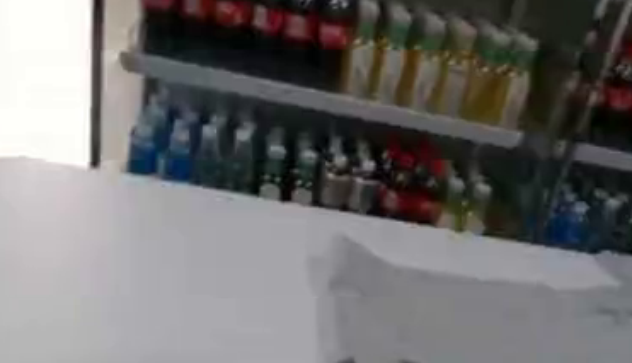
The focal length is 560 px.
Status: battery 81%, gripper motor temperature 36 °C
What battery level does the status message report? The status message reports a battery level of 81%.
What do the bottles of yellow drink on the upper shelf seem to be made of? They seem to be made of a clear material such as plastic or glass.
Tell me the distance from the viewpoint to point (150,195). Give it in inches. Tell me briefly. Roughly 19.6in.
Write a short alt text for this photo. Rows of bottled drinks stand on shelves behind a plain white surface.
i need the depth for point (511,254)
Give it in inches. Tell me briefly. Somewhere near 20.9in.
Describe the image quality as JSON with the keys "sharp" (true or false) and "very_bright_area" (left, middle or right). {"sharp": false, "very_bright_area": "left"}
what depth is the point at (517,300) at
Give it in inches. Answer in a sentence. The depth is 17.7in.
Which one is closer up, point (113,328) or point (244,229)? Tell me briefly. Point (113,328), it seems.
